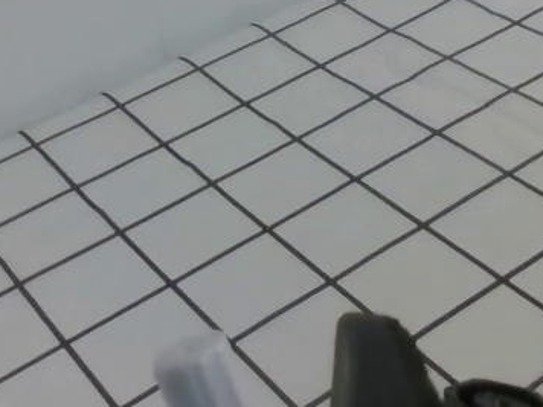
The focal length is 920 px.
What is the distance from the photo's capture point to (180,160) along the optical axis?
1.385ft

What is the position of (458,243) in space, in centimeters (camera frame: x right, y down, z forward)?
(7.2, 1.5, 37.0)

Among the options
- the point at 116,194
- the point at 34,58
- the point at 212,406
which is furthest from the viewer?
the point at 34,58

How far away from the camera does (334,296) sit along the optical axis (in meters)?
0.35

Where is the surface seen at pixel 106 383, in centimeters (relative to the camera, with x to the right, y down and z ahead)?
(-5.9, 6.4, 32.7)

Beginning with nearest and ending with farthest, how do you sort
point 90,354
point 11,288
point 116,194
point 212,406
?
1. point 212,406
2. point 90,354
3. point 11,288
4. point 116,194

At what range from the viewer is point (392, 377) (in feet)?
0.33

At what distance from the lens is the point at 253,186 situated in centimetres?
40.4

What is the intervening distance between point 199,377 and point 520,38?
1.210 feet

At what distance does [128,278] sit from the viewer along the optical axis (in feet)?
1.20

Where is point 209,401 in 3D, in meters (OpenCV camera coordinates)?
(-0.010, 0.033, 0.154)

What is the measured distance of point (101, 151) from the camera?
0.43 metres

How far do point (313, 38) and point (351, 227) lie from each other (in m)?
0.15

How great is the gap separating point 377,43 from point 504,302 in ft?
0.61

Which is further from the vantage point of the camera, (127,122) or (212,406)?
(127,122)

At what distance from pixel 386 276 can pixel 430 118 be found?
0.10m

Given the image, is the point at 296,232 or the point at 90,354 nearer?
the point at 90,354

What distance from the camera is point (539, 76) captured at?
0.45m

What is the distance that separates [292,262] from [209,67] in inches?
6.01

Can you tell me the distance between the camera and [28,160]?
43.1 centimetres

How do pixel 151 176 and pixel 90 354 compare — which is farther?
pixel 151 176

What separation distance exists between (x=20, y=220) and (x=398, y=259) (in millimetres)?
163

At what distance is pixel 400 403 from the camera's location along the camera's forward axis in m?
0.10
